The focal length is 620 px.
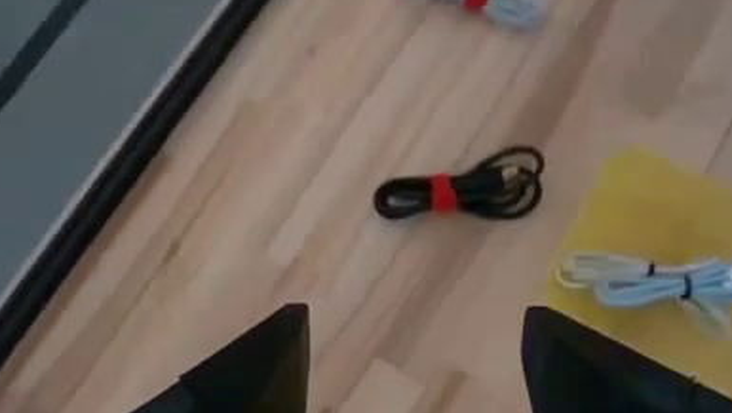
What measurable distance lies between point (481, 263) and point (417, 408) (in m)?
0.119

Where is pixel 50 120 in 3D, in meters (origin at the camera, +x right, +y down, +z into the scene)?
(-0.822, -0.222, 1.608)

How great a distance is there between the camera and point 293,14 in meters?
0.559

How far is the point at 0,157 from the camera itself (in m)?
1.595

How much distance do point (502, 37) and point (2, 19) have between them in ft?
5.552

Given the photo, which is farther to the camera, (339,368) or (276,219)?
(276,219)

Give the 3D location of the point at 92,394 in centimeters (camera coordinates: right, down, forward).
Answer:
(-21.6, 14.8, 47.8)

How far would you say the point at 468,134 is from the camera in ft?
1.650

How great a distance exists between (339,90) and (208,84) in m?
0.118

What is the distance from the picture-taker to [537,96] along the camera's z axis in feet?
1.657

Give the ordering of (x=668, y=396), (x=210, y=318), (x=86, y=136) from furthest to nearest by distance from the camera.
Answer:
(x=86, y=136) → (x=210, y=318) → (x=668, y=396)

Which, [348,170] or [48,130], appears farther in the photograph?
[48,130]

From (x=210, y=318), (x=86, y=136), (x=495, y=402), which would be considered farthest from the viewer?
(x=86, y=136)

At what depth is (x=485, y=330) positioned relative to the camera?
456 mm

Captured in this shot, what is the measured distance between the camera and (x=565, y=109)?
0.498 meters

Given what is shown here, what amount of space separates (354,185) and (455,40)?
0.153 m

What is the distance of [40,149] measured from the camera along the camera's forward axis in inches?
62.41

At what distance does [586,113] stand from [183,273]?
1.148ft

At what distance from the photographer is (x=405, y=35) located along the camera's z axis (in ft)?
1.763

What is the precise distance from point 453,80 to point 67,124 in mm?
1374

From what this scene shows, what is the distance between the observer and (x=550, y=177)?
1.586ft

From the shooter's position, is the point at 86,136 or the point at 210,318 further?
the point at 86,136

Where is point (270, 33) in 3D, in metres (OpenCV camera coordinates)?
(-0.085, -0.154, 0.556)
